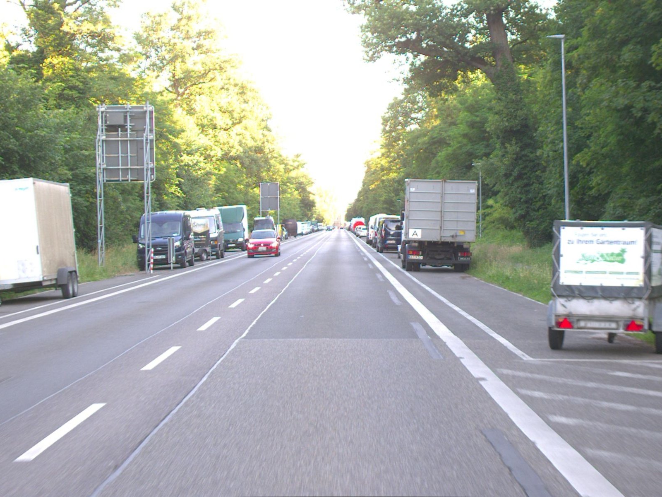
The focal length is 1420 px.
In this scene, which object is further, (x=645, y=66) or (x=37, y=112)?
(x=37, y=112)

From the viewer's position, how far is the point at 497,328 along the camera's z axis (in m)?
21.6

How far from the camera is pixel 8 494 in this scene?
843 centimetres

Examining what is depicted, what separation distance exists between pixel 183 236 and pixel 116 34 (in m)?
25.2

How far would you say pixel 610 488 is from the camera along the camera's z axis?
28.2ft

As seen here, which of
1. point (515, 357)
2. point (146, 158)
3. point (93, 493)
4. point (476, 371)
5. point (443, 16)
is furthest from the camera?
point (443, 16)

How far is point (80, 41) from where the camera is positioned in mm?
78834

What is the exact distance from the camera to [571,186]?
189 feet

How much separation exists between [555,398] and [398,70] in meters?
58.5

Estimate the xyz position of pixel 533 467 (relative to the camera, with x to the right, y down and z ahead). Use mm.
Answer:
(1334, 1432, 9322)

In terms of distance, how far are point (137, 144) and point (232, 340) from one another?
1415 inches

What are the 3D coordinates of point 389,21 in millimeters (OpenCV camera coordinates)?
(2838, -10843, 68187)

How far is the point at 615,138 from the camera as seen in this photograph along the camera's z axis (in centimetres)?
4419

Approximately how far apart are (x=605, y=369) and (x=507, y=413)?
412cm

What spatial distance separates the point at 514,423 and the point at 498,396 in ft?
5.84

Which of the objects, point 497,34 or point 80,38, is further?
point 80,38

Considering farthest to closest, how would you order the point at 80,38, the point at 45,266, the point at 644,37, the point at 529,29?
the point at 80,38, the point at 529,29, the point at 644,37, the point at 45,266

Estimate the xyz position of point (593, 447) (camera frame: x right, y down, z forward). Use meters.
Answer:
(1.89, 1.42, 10.16)

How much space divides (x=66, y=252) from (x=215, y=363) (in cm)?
1836

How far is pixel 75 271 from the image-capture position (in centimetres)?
3384

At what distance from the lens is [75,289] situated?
112ft

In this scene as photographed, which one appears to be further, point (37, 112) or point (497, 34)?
point (497, 34)

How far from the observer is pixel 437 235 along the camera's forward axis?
156 ft
